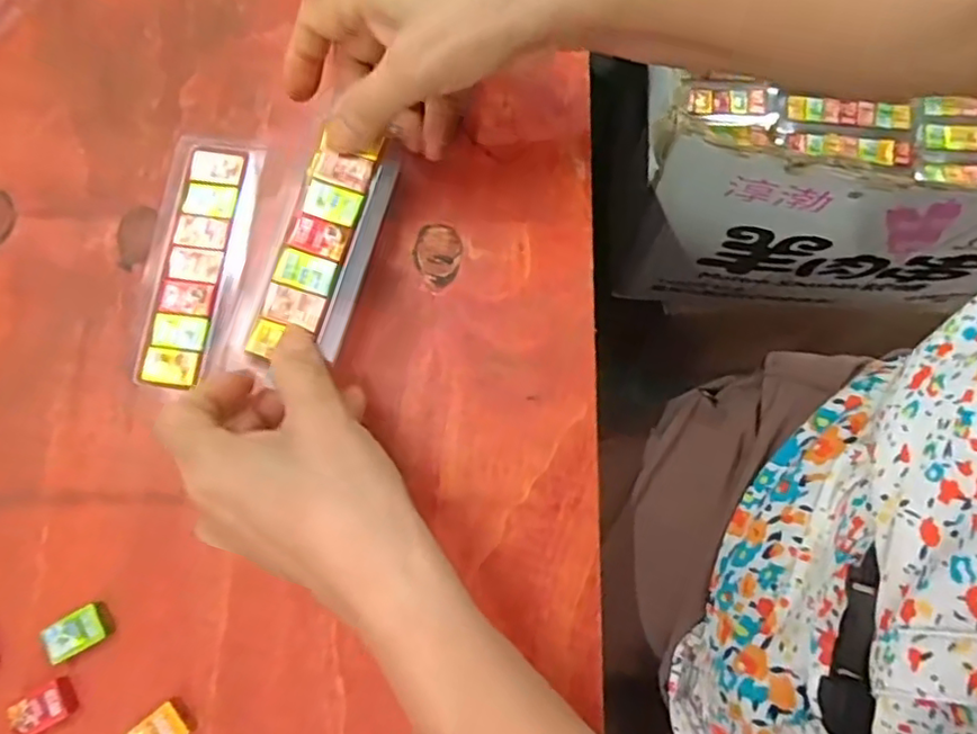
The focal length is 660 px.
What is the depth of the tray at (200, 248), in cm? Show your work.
Edges: (225, 143), (165, 388)
Real span ≈ 12.5 cm
Apparent span = sqrt((225 - 165)^2 + (388 - 143)^2) = 252 px
Distance = focal length * real span / apparent span = 660 * 12.5 / 252 = 32.7 cm
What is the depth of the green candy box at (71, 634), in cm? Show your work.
Edges: (43, 649), (108, 615)
Real span ≈ 3.3 cm
Apparent span = sqrt((108 - 43)^2 + (649 - 615)^2) = 73 px
Distance = focal length * real span / apparent span = 660 * 3.3 / 73 = 29.8 cm
